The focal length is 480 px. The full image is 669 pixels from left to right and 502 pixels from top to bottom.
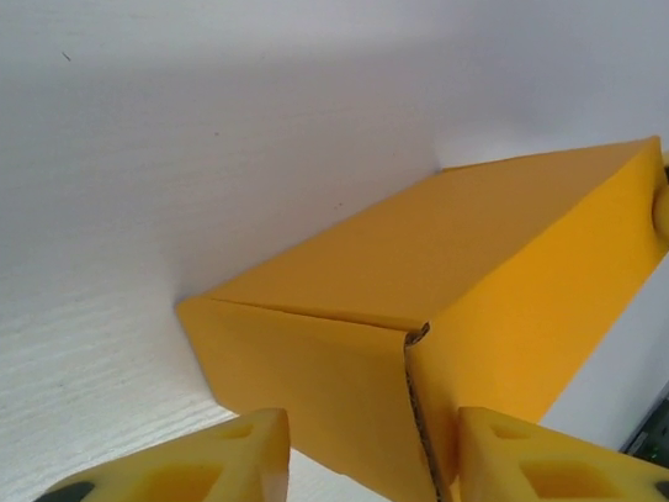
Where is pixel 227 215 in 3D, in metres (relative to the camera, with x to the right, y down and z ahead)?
(-0.037, -0.012, 0.171)

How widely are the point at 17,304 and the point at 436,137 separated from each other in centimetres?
19.3

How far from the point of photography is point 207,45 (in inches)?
6.57

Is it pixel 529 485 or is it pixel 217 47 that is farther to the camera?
pixel 217 47

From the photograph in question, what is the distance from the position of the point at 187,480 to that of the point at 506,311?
71 mm

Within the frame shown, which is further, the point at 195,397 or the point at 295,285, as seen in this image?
the point at 195,397

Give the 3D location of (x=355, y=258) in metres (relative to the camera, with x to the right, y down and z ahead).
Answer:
(0.006, 0.002, 0.142)

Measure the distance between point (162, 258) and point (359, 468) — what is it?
90 mm

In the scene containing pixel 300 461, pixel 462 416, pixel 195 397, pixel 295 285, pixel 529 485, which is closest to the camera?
pixel 529 485

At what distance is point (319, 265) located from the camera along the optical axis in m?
0.146

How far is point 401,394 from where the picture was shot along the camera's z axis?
8.7cm

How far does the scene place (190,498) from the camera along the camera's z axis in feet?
0.237

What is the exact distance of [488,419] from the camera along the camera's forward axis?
0.082m

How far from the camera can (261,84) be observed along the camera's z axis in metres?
0.180

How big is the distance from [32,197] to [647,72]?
0.518 m

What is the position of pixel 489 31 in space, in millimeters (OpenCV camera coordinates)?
(91, -128, 278)

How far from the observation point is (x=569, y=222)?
122 mm

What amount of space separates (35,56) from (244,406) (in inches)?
4.56

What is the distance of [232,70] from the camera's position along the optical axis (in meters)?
0.173

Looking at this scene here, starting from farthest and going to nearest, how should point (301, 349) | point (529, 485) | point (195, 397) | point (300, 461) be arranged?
1. point (300, 461)
2. point (195, 397)
3. point (301, 349)
4. point (529, 485)

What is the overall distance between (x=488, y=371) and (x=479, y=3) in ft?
0.802

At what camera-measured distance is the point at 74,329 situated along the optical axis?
0.460 feet

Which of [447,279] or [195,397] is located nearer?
[447,279]
